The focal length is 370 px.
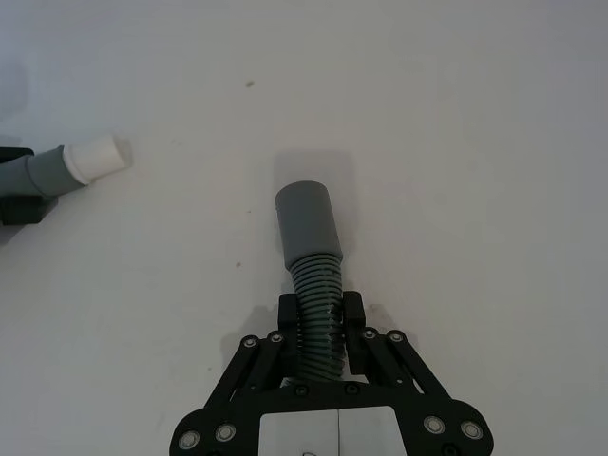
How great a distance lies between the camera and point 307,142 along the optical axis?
240 millimetres

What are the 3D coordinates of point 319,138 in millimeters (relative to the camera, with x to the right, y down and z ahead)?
(9, -58, 240)

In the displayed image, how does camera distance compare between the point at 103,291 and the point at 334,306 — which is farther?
the point at 103,291

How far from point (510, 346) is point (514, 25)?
215 mm

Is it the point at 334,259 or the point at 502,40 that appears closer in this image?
the point at 334,259

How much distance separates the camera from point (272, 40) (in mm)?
265

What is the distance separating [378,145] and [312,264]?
0.340ft

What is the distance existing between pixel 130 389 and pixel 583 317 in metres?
0.25

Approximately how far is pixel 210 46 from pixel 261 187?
120 mm

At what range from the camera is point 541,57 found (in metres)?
0.25

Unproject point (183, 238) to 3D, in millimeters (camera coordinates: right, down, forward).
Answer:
(-74, 7, 226)

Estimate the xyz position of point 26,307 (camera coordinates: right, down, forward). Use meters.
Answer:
(-0.169, 0.048, 0.223)

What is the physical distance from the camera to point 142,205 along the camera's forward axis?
0.24m

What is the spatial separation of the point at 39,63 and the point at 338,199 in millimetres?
248

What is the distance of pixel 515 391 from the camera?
189 millimetres

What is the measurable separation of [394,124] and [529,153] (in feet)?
0.28

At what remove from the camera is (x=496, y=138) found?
0.23m

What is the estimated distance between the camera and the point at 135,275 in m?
0.22

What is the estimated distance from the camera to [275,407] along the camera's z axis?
0.11m

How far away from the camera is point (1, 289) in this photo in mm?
228
